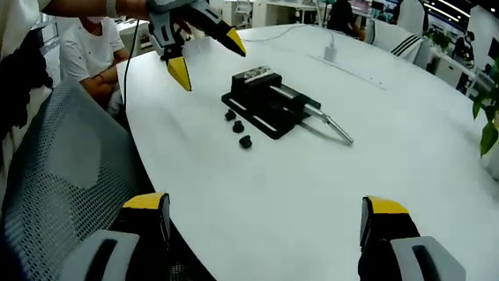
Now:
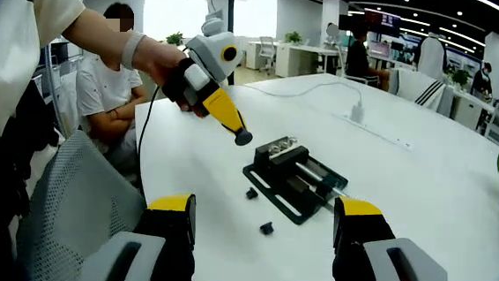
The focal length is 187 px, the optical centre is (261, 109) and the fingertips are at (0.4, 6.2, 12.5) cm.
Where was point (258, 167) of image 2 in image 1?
[235, 93]
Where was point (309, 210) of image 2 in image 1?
[285, 128]
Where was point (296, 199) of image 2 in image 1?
[272, 118]
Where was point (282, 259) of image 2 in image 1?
[260, 167]
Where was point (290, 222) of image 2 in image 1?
[267, 137]
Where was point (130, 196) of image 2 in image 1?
[119, 135]
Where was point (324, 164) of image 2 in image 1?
[299, 92]
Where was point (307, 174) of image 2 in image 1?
[280, 94]
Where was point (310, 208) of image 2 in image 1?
[286, 127]
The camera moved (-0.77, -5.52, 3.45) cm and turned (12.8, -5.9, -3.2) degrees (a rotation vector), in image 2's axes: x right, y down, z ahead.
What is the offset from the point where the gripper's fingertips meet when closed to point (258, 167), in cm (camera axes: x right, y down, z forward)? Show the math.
Match in image 1: (235, 93)
Lens distortion: small
Corrected for the turn = (235, 93) rotated by (-12.8, 5.9, 3.2) degrees = (254, 134)
Parallax in y = 134 − 167 = -33 px
Pixels from centre = 134 − 109 = 25 px
Depth = (focal length × move down − pixels from centre × move ahead) ÷ parallax = (187 × (-5.52) − 25 × 3.45) ÷ (-33) = (-1032.24 − 86.25) ÷ (-33) = -1118.49 ÷ (-33) = 33.9 cm
Right of the camera ≈ -0.5 cm
Down from the camera ≈ 10.9 cm
From the fingertips = (right, down, depth) − fingertips = (-0.5, 10.9, 33.9) − (0.4, 6.2, 12.5) = (-0.9, 4.7, 21.4) cm
Is that point where the fingertips would close? no
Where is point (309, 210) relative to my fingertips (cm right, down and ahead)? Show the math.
Match in image 1: (285, 128)
Lens distortion: too large to triangulate
Depth ≈ 24.1 cm
Right of the camera ≈ 7.2 cm
Down from the camera ≈ 14.9 cm
From the fingertips = (right, down, depth) − fingertips = (7.2, 14.9, 24.1) − (0.4, 6.2, 12.5) = (6.8, 8.7, 11.6) cm
Is that point where the fingertips would close? no
